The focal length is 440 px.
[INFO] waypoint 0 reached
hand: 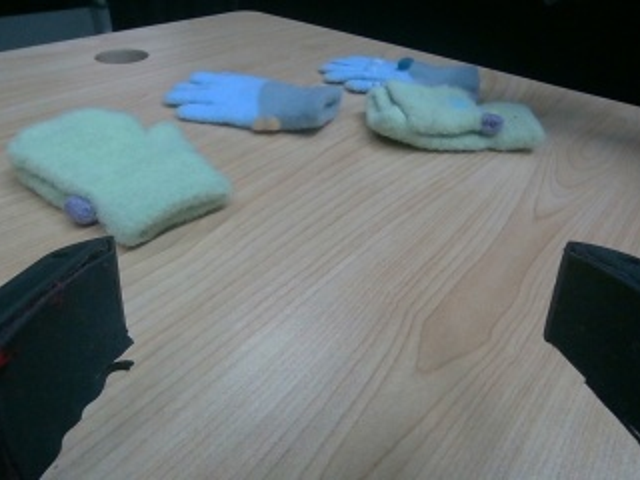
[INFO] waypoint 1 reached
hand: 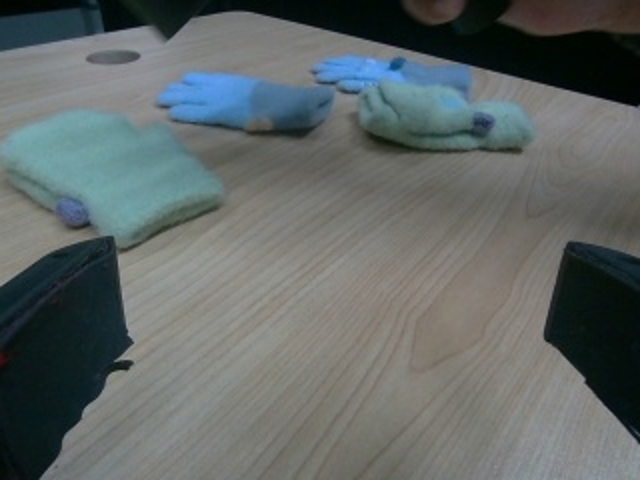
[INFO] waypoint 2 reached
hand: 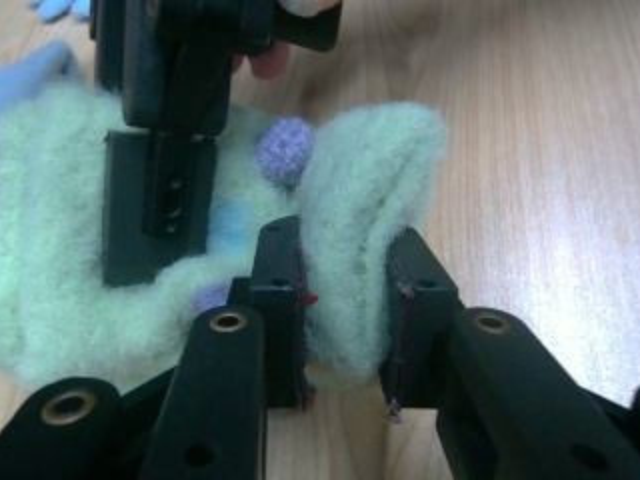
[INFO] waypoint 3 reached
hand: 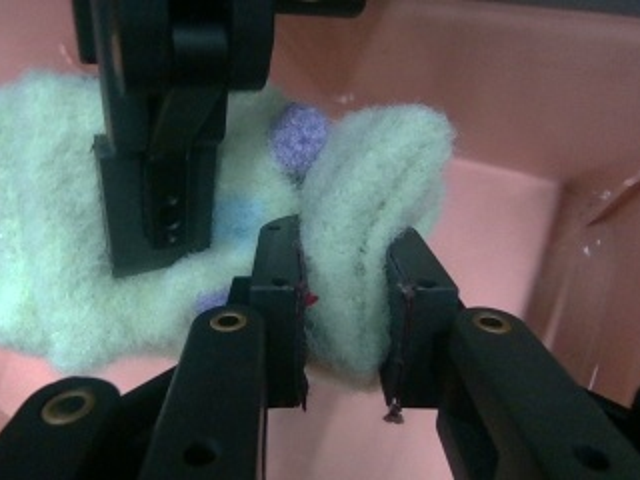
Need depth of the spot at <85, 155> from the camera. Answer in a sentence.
The camera is separated from the spot at <85, 155> by 9.2 cm.
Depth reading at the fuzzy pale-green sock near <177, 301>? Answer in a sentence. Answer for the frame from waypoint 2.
From the lens, the fuzzy pale-green sock near <177, 301> is about 8.5 cm away.
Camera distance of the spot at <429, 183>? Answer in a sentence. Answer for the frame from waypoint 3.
In camera coordinates, the spot at <429, 183> has a depth of 9.2 cm.
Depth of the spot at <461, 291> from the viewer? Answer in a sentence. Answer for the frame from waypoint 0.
The distance between the lens and the spot at <461, 291> is 18.7 cm.
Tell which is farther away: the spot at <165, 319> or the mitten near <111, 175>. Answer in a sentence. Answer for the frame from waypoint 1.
Measured from the camera, the farther of the spot at <165, 319> and the mitten near <111, 175> is the mitten near <111, 175>.
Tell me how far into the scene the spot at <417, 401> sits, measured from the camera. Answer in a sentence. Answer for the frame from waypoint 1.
The z-distance from the camera to the spot at <417, 401> is 14.4 cm.
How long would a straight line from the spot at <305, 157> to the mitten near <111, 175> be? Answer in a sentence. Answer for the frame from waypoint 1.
Taking depth into account, the spot at <305, 157> and the mitten near <111, 175> are 11.5 cm apart.
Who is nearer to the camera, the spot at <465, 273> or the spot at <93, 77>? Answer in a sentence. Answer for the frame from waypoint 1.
Between the spot at <465, 273> and the spot at <93, 77>, the one more in the foreground is the spot at <465, 273>.
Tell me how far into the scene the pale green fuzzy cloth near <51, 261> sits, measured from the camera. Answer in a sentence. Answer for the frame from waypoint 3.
Along the camera's viewing axis, the pale green fuzzy cloth near <51, 261> is 7.9 cm out.
